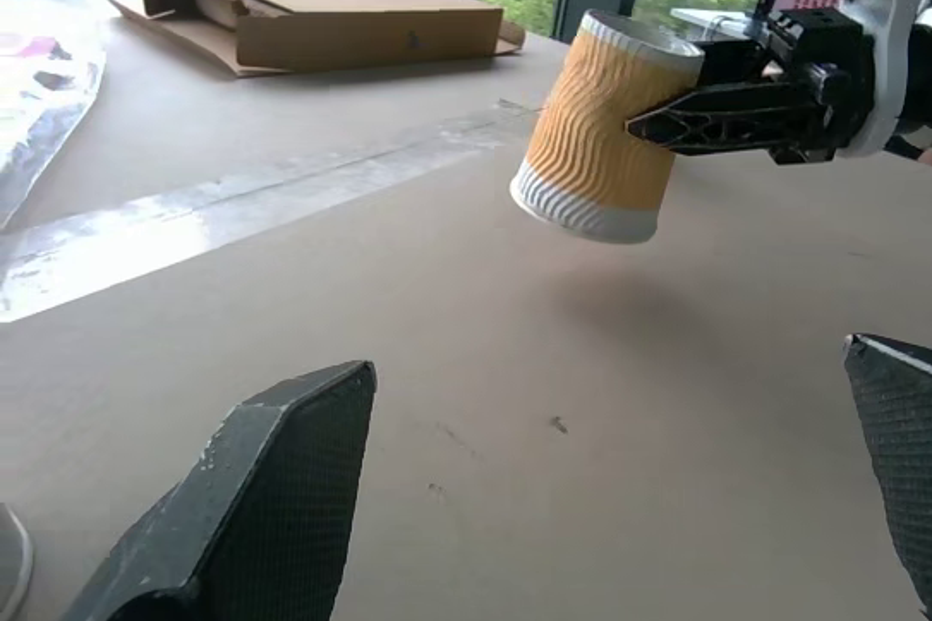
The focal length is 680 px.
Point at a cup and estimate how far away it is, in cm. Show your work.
Pixel: (589, 179)
Edge pixels: (573, 232), (654, 28)
Span in the image = sqrt((654 - 573)^2 + (232 - 28)^2) = 219 px
True span: about 9.7 cm
Distance from the camera = focal length * true span / span in the image = 680 * 9.7 / 219 = 30.1 cm
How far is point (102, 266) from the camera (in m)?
0.265
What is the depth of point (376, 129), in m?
0.450
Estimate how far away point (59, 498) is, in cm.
17.4
